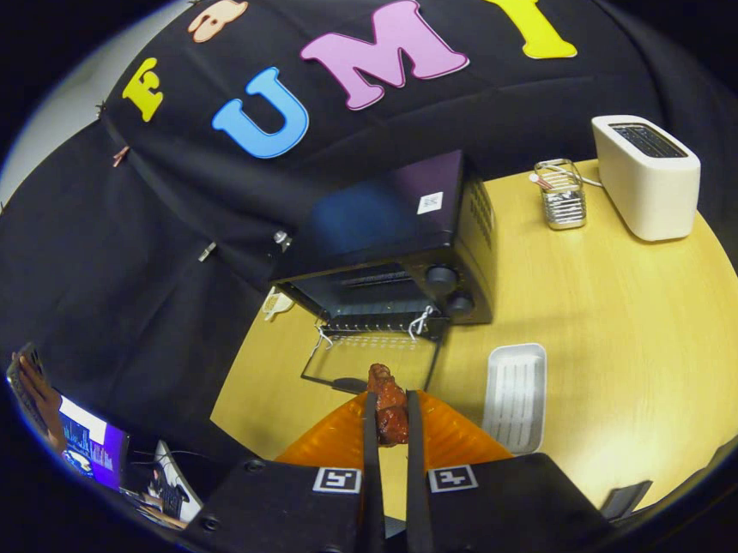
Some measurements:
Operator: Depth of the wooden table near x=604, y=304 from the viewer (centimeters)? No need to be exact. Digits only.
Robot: 27
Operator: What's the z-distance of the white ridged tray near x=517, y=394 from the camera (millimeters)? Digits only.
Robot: 261
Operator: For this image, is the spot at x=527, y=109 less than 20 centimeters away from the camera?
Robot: no
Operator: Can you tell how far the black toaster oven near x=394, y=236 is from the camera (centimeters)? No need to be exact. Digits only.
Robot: 32
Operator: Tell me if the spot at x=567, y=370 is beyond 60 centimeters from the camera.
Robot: no
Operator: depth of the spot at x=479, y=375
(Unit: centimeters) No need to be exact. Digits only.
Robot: 33
